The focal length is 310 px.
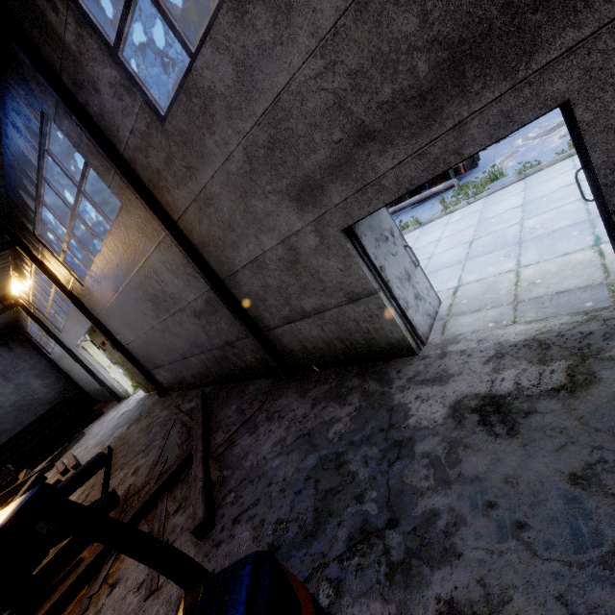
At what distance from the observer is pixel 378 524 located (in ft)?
9.45

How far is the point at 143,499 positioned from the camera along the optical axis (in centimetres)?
550

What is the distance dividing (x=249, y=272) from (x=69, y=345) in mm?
16334

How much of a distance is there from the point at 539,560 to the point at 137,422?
12.6m

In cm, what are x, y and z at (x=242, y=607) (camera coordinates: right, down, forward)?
(-34, 158, 162)

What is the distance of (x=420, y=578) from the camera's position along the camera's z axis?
2.34 metres

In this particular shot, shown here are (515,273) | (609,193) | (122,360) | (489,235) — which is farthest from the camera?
(122,360)

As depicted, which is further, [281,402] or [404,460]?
[281,402]

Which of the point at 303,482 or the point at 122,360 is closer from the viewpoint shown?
the point at 303,482

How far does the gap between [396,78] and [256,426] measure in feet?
18.3

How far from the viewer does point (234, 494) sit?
4.52 metres

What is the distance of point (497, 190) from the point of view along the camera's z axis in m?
8.87

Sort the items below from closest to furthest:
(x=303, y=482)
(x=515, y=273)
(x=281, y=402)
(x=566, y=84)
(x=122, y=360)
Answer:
1. (x=566, y=84)
2. (x=303, y=482)
3. (x=515, y=273)
4. (x=281, y=402)
5. (x=122, y=360)

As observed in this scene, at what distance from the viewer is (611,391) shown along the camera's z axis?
8.57 ft

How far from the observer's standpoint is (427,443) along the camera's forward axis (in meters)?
3.28

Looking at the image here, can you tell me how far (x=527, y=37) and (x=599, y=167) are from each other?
3.78ft

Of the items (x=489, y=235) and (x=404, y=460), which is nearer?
(x=404, y=460)

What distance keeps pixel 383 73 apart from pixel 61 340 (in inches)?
799

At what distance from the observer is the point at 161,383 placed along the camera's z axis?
12133 millimetres

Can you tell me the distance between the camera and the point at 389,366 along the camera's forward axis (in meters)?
4.82

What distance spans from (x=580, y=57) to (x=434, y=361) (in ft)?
10.8

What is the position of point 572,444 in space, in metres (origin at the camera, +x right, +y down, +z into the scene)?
(2.12, 1.10, 2.47)

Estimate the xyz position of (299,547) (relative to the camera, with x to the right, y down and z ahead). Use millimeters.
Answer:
(-84, 2476, 3176)
